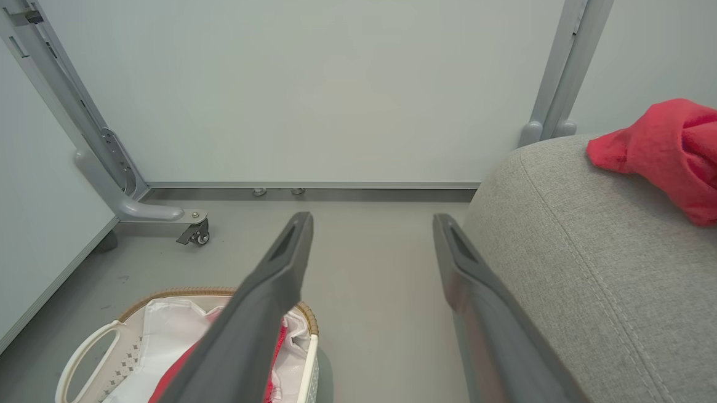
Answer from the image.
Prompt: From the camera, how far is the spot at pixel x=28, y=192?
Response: About 51.0 cm.

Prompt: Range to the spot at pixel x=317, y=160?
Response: About 71.0 cm.

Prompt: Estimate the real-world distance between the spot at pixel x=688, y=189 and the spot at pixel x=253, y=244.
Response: About 71.3 cm.

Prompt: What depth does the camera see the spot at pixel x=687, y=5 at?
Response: About 44.5 cm.

